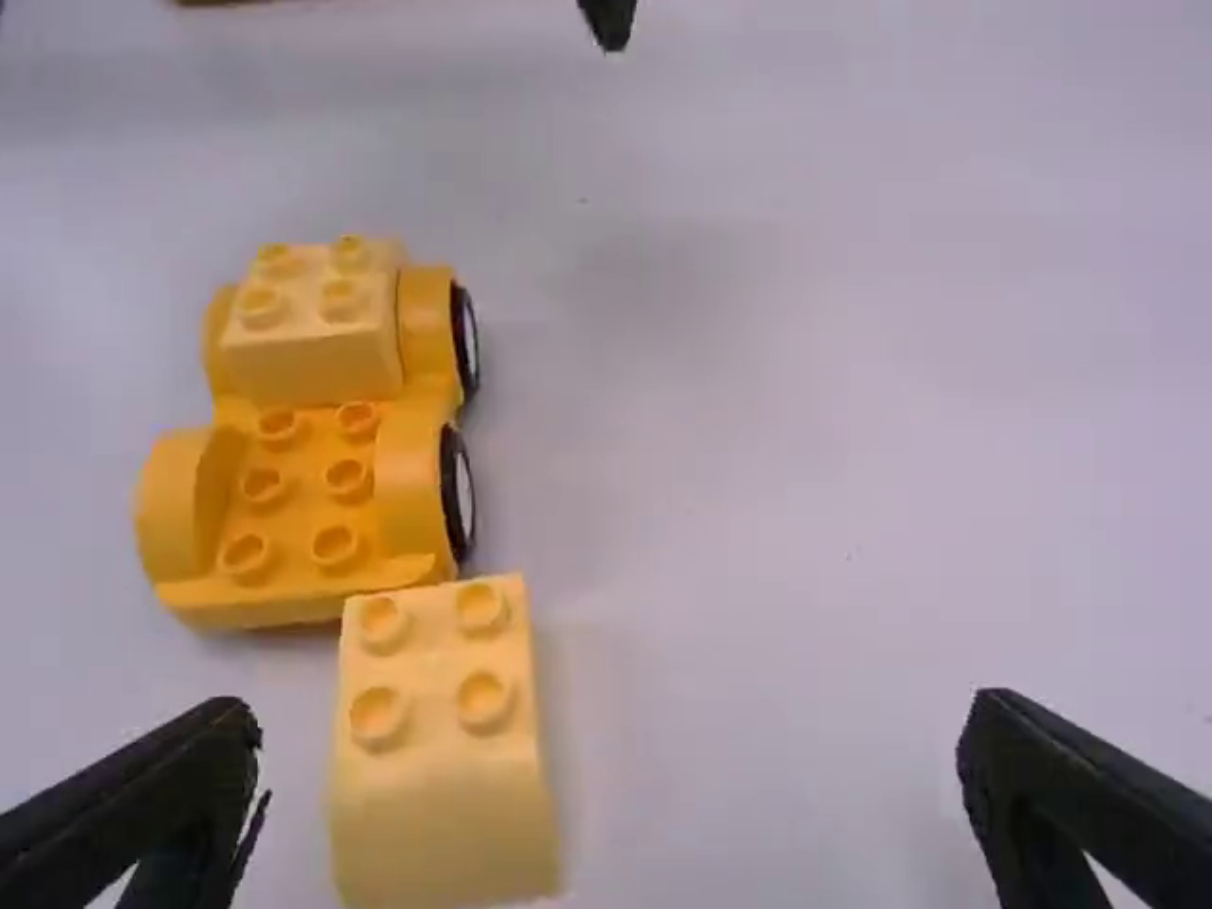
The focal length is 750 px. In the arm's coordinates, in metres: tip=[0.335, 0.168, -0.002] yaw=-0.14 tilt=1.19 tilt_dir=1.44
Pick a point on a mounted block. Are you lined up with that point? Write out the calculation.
Mounted block: pixel (313, 345)
Where the gripper would land if lowered straight down: (619, 830)
Gap right in the picture: about -0.062 m
Gap up in the picture: about 0.082 m
Picture right, in the arm's axes = (cos(yaw), sin(yaw)) = (cos(-0.14), sin(-0.14)) = (0.990, -0.140)
Picture up, in the arm's axes = (-sin(yaw), cos(yaw)) = (0.140, 0.990)
Move = gap right * picture right + gap up * picture up = -0.062 * (0.990, -0.140) + 0.082 * (0.140, 0.990) = (-0.050, 0.090) m
Goal = tip + move = (0.335, 0.168) + (-0.050, 0.090) = (0.285, 0.258) m
Distance to move = sqrt((-0.050)^2 + 0.090^2) = 0.103 m
Lined up (within 0.02 m)? 0.103 >= 0.02, so no
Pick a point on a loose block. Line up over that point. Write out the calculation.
Loose block: pixel (445, 777)
Where the gripper would land if lowered straight down: (619, 830)
Gap right in the picture: about -0.026 m
Gap up in the picture: about 0.002 m
Picture right, in the arm's axes = (cos(yaw), sin(yaw)) = (cos(-0.14), sin(-0.14)) = (0.990, -0.140)
Picture up, in the arm's axes = (-sin(yaw), cos(yaw)) = (0.140, 0.990)
Move = gap right * picture right + gap up * picture up = -0.026 * (0.990, -0.140) + 0.002 * (0.140, 0.990) = (-0.025, 0.006) m
Goal = tip + move = (0.335, 0.168) + (-0.025, 0.006) = (0.310, 0.174) m
Distance to move = sqrt((-0.025)^2 + 0.006^2) = 0.026 m
Lined up already (within 0.02 m)? 0.026 >= 0.02, so no
